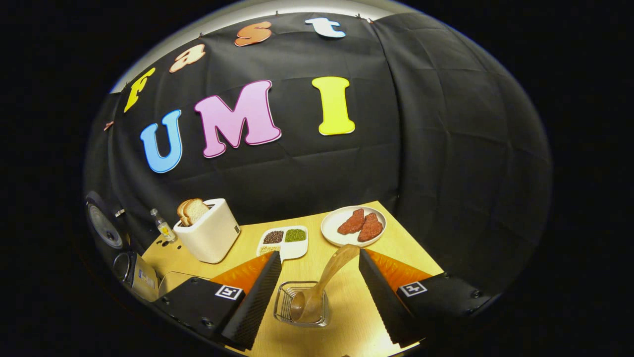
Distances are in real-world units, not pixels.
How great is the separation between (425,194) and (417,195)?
0.049m

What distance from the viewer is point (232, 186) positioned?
2.098ft

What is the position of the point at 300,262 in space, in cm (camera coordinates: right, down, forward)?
(-4.7, 24.2, 37.5)

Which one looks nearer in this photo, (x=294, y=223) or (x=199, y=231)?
(x=199, y=231)

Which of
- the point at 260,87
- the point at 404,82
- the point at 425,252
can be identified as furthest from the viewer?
the point at 404,82

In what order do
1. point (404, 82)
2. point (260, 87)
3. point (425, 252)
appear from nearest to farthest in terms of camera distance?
point (425, 252) → point (260, 87) → point (404, 82)

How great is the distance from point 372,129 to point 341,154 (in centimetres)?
22.0

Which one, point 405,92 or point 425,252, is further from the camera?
point 405,92

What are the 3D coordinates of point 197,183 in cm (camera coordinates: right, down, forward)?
(-57.1, 0.7, 58.9)

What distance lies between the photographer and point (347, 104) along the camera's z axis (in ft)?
2.118

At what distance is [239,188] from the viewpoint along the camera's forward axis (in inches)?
25.61

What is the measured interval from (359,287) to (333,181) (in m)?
0.546

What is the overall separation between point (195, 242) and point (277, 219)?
0.441 meters

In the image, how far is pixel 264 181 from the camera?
0.669m

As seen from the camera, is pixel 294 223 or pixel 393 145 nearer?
pixel 294 223

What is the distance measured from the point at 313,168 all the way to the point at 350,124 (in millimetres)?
293

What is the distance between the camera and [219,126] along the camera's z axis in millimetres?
546

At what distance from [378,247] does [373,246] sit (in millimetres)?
16

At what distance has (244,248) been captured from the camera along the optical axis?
17.90 inches

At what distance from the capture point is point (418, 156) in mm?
710

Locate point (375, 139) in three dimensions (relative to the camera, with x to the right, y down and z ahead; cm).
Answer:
(28.0, -24.2, 72.4)

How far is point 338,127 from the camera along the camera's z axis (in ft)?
2.197

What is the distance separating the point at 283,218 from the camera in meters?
0.742
